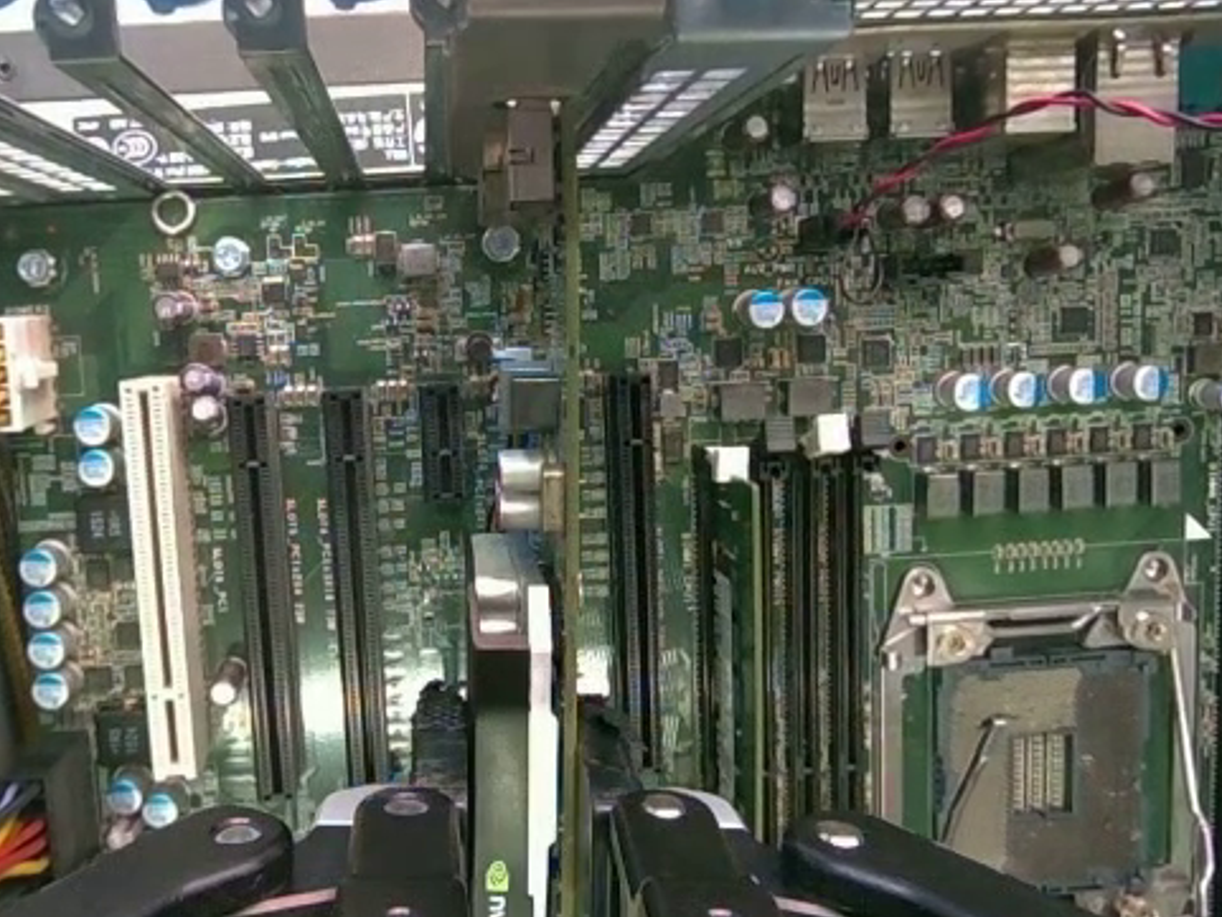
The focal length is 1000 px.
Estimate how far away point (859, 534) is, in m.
0.224
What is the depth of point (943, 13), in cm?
17.8
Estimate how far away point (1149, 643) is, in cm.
22.9
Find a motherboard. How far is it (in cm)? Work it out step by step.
Pixel: (905, 488)
Endpoints: (21, 521), (1220, 541)
Size in the image = √((1220 − 21)² + (541 − 521)²) = 1199 px
Real size ≈ 27.4 cm
Distance from the camera = focal length × real size ÷ size in the image = 1000 × 27.4 ÷ 1199 = 22.9 cm
